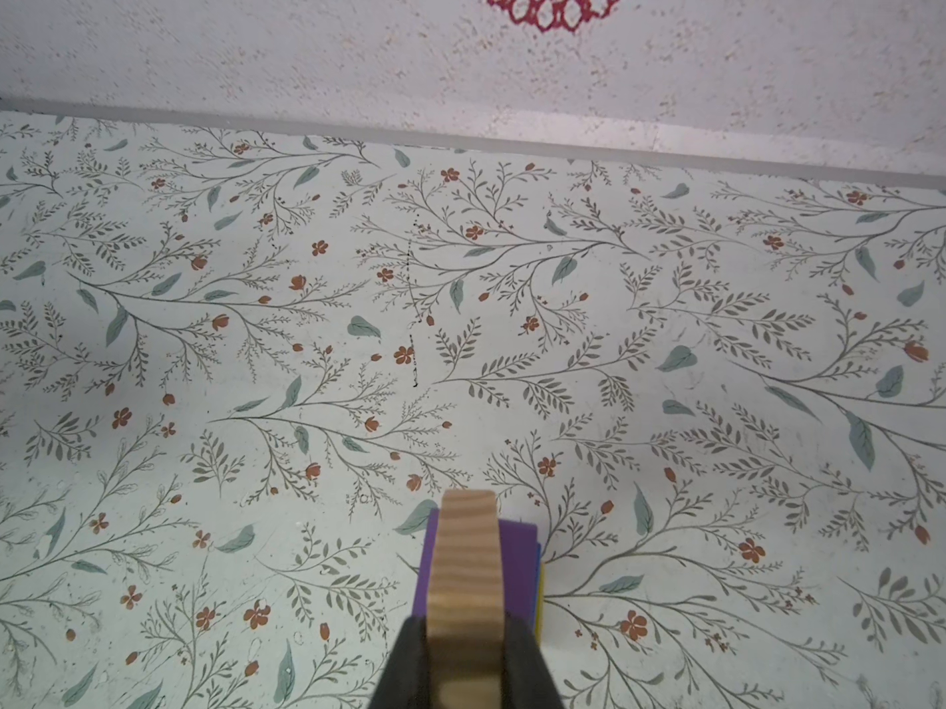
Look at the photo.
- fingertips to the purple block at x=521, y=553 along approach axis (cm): 2.5
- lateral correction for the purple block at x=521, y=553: right
